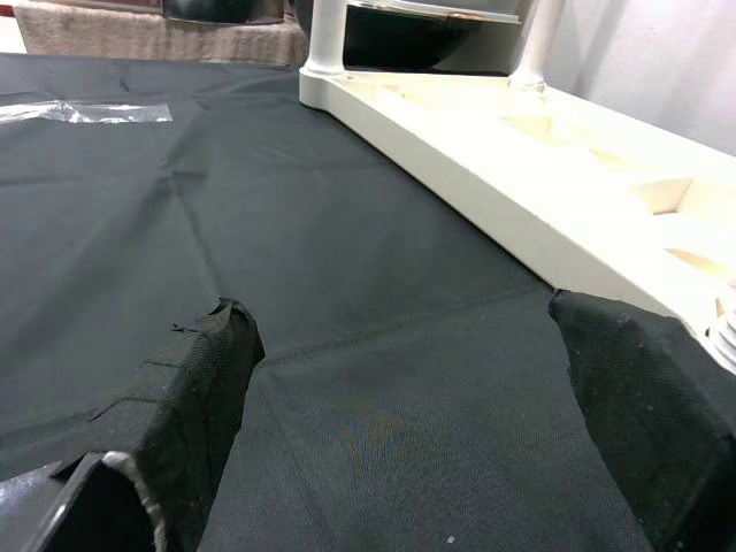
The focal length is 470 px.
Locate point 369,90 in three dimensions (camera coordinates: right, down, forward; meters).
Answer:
(-0.001, -0.208, 0.518)

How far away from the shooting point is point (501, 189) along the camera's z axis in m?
0.32

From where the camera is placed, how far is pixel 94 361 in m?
0.19

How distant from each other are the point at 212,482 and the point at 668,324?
0.08 meters

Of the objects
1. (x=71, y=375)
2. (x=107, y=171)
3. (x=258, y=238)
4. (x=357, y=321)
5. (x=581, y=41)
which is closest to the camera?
(x=71, y=375)

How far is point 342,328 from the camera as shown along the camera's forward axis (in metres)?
0.23

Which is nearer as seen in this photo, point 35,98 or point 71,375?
point 71,375

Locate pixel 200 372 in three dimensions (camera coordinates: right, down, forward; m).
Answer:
(-0.026, 0.014, 0.072)

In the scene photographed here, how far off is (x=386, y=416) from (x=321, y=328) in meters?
0.06

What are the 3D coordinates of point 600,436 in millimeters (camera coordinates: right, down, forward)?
(42, 29, 85)

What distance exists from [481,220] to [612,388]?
0.27m

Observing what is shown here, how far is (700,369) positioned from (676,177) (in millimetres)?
430

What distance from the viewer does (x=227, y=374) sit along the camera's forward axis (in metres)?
0.08

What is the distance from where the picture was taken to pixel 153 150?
366mm

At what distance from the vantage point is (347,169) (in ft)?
1.30

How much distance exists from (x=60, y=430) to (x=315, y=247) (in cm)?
16.1

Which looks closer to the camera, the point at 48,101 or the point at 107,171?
the point at 107,171

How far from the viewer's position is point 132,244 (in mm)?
259

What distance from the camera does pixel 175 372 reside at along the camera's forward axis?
0.07 metres

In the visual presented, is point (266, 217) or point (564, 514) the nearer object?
point (564, 514)

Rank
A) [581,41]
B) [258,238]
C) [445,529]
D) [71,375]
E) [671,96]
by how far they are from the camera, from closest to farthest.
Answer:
[445,529] → [71,375] → [258,238] → [671,96] → [581,41]

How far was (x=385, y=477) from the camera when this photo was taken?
16.7 centimetres
